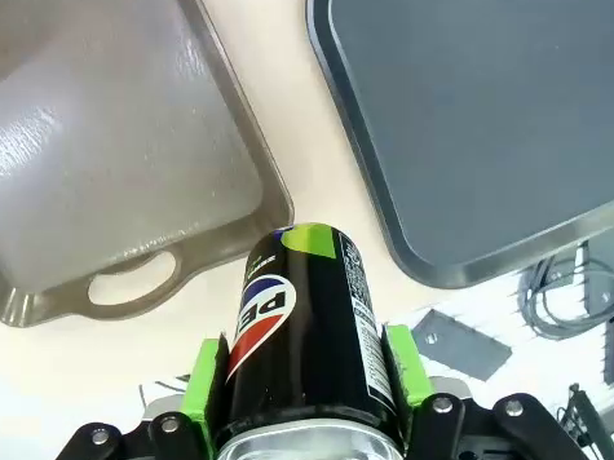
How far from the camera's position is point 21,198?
1.041 feet

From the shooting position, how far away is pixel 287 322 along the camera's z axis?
0.132m

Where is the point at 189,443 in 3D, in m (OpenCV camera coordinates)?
(-0.026, 0.049, 0.096)

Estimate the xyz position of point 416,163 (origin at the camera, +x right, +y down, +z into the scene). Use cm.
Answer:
(7.6, -4.5, 31.5)

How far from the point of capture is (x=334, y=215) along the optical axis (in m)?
0.334

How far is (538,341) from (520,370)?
0.178ft

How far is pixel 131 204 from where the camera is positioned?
0.323 metres

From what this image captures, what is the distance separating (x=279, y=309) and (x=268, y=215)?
192 millimetres

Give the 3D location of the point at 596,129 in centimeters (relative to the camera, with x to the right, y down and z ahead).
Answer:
(22.2, -7.3, 30.5)

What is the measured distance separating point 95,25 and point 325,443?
0.281 m

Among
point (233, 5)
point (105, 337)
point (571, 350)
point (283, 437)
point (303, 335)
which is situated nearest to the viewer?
point (283, 437)

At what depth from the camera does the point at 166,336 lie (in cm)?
38.3

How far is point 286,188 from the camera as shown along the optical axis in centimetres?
31.5

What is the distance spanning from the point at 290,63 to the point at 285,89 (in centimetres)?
1.7

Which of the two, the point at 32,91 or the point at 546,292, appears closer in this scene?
the point at 32,91

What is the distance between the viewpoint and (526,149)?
1.023 ft

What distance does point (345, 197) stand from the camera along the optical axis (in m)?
0.327

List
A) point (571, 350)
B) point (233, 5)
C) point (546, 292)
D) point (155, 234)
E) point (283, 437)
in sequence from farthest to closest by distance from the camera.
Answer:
point (571, 350), point (546, 292), point (155, 234), point (233, 5), point (283, 437)

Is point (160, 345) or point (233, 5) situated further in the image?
point (160, 345)

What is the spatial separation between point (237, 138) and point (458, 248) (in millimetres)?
184

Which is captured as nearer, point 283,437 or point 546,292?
point 283,437

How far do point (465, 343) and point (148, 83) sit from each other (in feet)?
1.619

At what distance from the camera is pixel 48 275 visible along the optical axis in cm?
35.1
